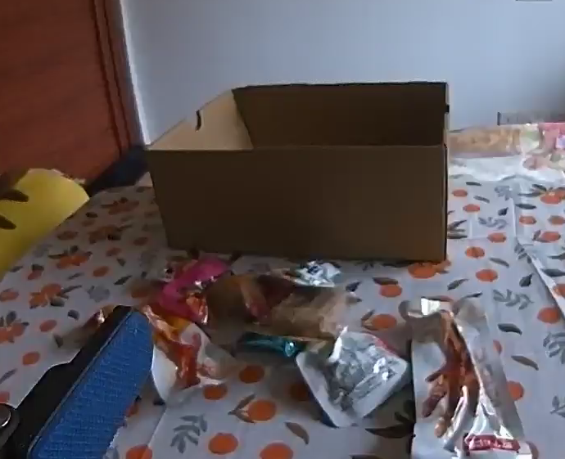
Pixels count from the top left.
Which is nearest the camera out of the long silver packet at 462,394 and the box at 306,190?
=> The long silver packet.
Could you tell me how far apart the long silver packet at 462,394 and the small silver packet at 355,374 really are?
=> 8 cm.
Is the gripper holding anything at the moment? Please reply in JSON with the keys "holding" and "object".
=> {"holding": false, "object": null}
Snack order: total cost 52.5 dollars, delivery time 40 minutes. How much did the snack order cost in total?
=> The snack order cost 52.5 dollars in total.
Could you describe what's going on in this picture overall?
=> An open cardboard box stands on a table covered with a cloth patterned with orange fruit and leaves. Several shiny, colourful packets are scattered in front of it, and part of a blue and black gripper reaches in from the lower left. Behind the table are a pale wall and a reddish-brown surface.
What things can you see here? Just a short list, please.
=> Cardboard box, assorted shiny packets, patterned tablecloth, blue and black gripper finger, something yellow
